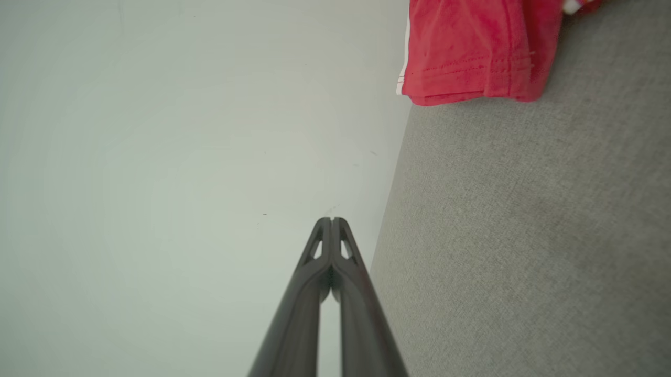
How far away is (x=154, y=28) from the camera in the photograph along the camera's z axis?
0.381 m

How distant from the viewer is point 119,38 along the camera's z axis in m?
0.387

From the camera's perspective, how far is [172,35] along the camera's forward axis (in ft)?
1.250

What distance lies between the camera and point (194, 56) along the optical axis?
38.5 cm
